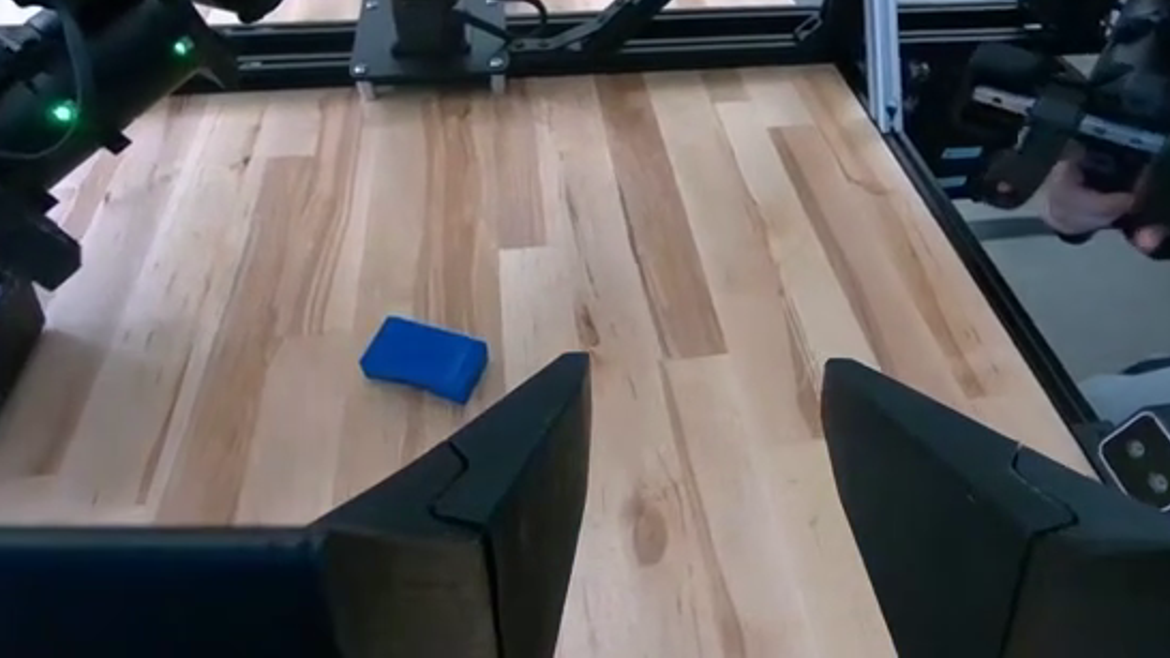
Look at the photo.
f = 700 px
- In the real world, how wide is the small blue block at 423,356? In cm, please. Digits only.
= 3.4
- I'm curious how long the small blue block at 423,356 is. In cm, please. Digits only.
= 6.5
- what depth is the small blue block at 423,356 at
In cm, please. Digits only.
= 38.3
